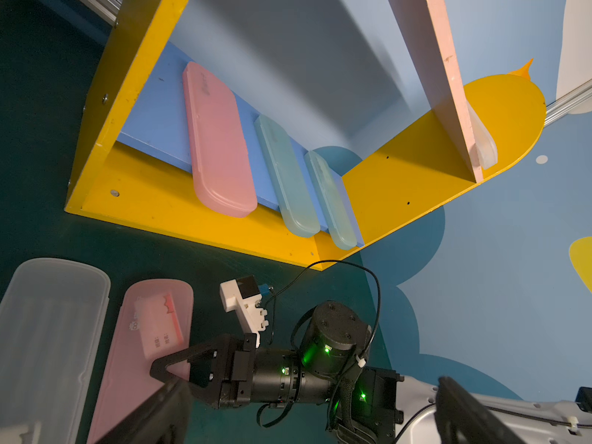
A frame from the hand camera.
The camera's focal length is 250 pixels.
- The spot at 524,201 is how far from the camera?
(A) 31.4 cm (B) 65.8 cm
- (B) 65.8 cm
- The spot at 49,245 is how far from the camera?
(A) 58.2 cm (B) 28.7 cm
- (B) 28.7 cm
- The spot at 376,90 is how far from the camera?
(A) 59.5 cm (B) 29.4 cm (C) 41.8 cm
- (A) 59.5 cm
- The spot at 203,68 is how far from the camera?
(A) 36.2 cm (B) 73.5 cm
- (A) 36.2 cm
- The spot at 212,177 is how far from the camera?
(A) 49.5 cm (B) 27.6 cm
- (B) 27.6 cm
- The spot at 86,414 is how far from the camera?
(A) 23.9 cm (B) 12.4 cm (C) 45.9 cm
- (A) 23.9 cm
